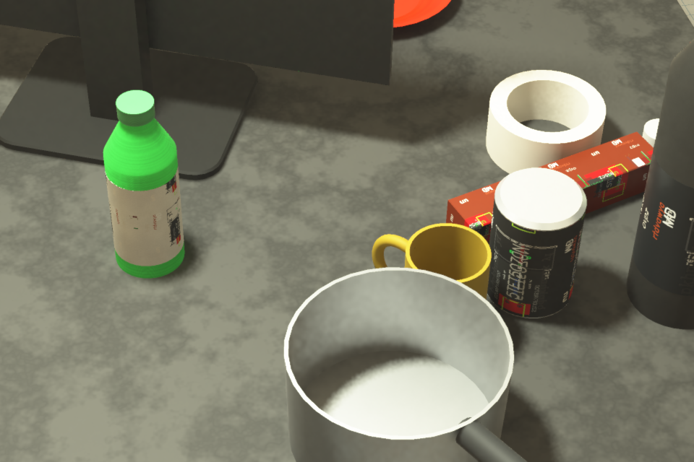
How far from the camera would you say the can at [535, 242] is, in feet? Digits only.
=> 4.1
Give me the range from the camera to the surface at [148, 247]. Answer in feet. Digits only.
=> 4.3
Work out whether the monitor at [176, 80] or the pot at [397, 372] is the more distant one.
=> monitor
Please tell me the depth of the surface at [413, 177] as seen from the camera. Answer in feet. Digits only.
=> 4.7
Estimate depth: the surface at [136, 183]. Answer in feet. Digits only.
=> 4.1
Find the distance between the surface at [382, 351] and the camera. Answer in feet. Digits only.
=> 4.2
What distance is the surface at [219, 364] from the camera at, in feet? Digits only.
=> 4.2
